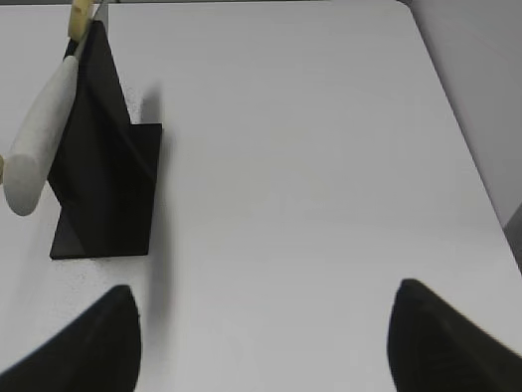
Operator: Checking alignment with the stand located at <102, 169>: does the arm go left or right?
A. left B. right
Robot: A
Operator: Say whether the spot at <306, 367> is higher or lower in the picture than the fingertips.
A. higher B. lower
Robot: B
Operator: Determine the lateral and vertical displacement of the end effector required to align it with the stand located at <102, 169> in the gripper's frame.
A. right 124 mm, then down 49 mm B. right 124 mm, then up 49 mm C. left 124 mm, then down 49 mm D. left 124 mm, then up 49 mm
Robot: C
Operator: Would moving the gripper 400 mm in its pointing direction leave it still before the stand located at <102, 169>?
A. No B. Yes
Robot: A
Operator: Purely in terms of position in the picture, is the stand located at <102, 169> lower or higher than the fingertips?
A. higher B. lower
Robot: A
